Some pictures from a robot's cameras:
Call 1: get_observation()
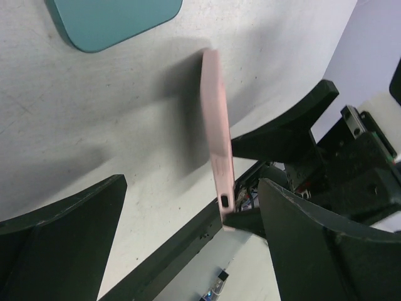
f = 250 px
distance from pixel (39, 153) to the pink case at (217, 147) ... 0.101 m
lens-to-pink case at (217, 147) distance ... 0.164 m
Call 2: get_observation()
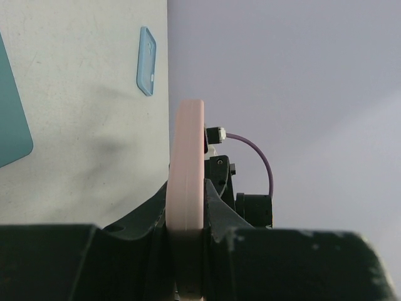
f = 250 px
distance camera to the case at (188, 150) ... 0.097 m
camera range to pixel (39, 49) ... 0.279 m
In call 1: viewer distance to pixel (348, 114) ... 0.203 m
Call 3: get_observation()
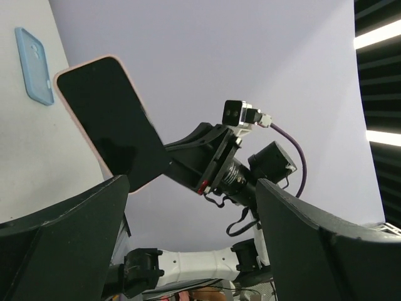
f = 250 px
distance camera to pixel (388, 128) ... 2.296 m
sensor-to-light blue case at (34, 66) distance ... 0.512 m
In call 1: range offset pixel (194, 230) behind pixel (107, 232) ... 0.250 m
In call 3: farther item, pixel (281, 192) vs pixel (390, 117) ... pixel (390, 117)
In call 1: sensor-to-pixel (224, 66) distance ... 0.220 m
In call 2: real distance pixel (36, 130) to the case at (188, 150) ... 0.255 m
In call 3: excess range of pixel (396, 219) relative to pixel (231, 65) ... 1.576 m
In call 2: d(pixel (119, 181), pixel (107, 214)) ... 0.071 m
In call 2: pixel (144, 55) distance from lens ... 0.572 m
